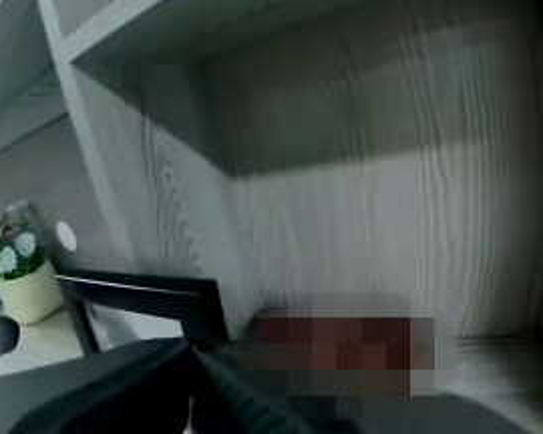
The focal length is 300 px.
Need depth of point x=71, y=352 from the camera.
Roughly 30.8 centimeters
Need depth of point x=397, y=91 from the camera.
Roughly 20.2 centimeters
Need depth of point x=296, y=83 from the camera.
Roughly 21.8 centimeters
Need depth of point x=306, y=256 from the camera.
Roughly 27.2 centimeters
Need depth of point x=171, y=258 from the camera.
Roughly 18.4 centimeters
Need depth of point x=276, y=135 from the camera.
Roughly 23.9 centimeters
